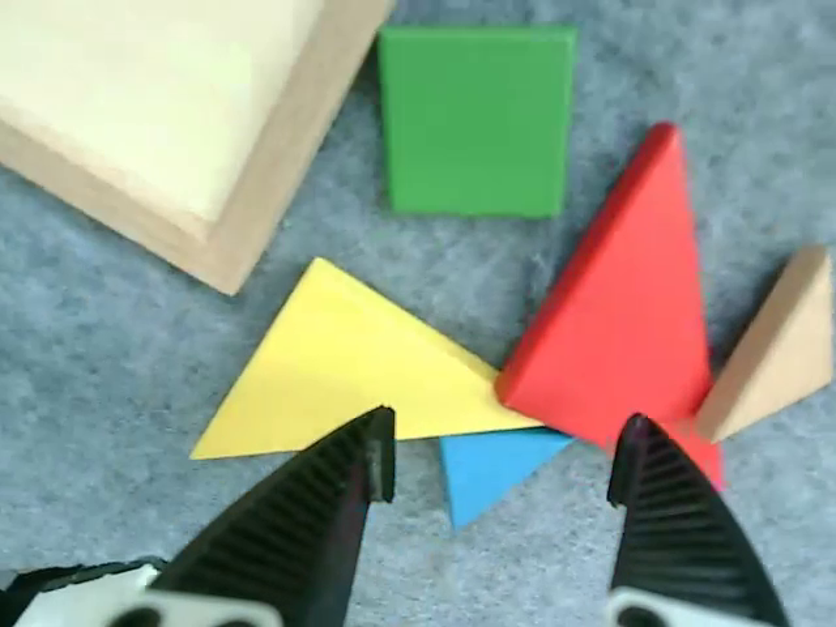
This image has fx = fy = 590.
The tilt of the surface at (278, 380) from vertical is 90 deg.
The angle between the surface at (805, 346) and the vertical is 68 deg.
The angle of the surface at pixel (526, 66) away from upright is 88 deg.
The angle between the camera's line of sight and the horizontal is 63 deg.
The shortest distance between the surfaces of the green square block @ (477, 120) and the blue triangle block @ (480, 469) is 54 mm.
